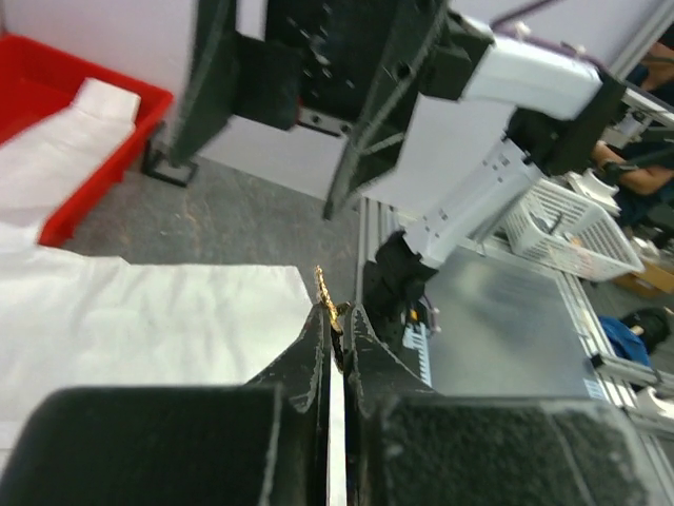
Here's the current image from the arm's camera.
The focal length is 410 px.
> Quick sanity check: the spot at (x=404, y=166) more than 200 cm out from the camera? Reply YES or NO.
NO
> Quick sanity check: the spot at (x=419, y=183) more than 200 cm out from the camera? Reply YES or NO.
NO
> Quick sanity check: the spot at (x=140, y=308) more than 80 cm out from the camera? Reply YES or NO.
NO
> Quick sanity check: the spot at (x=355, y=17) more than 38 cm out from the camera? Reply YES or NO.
NO
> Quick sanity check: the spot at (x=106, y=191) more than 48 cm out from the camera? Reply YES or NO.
YES
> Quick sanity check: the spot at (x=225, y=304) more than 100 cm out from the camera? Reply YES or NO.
NO
